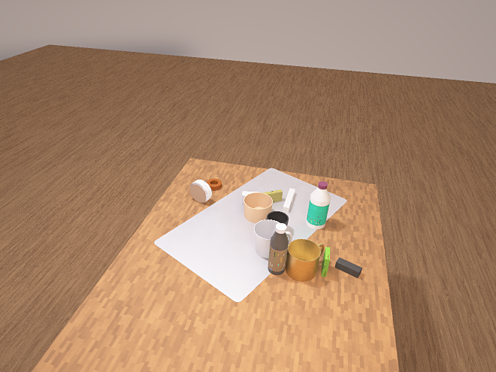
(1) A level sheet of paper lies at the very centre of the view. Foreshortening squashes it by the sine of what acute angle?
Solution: About 33°.
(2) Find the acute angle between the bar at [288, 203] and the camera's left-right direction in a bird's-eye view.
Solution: About 74°.
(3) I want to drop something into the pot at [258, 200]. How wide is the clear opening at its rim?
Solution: About 9.9 cm.
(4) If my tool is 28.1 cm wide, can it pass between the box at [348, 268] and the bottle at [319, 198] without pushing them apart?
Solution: No.
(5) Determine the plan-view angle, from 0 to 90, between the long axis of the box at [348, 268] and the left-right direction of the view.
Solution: About 35°.
